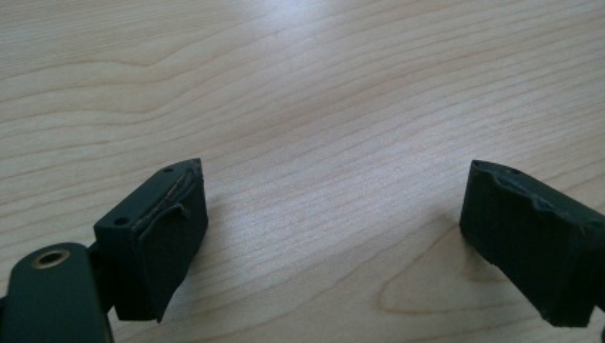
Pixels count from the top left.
Pixel 63,187 has a depth from the camera of 4.2 inches.
The segment joining pixel 63,187 and pixel 393,25 has a length of 5.8 inches.
The depth of pixel 460,49 is 5.3 inches.
Pixel 47,27 is at a depth of 5.6 inches.
The camera sees pixel 393,25 at a depth of 5.6 inches.
The distance from pixel 180,15 to pixel 460,49 is 5.1 inches.
Comparing pixel 464,245 with pixel 570,67, the nearer to the camera is pixel 464,245.
Pixel 180,15 has a depth from the camera of 5.7 inches.
